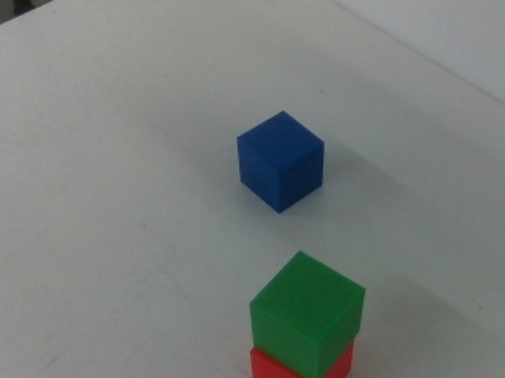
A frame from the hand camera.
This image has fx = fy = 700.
Query: how wide the green cube at (x=306, y=308) is? Answer in a sentence.
Result: The physical width of the green cube at (x=306, y=308) comes out to 64 millimeters.
Query: what is distance of the blue cube at (x=278, y=148) to the camera
Answer in a sentence.
Result: The z-distance from the camera to the blue cube at (x=278, y=148) is 549 millimeters.
Query: How far do you reckon the blue cube at (x=278, y=148) is from the green cube at (x=306, y=308)? Answer in a sentence.
Result: The direct distance between the blue cube at (x=278, y=148) and the green cube at (x=306, y=308) works out to 187 millimeters.
Query: how wide the blue cube at (x=278, y=148) is? Answer in a sentence.
Result: The real-world width of the blue cube at (x=278, y=148) is close to 74 millimeters.
Query: Tell me the distance between the camera and the green cube at (x=306, y=308). Answer in a sentence.
Result: The distance between the lens and the green cube at (x=306, y=308) is 409 millimeters.
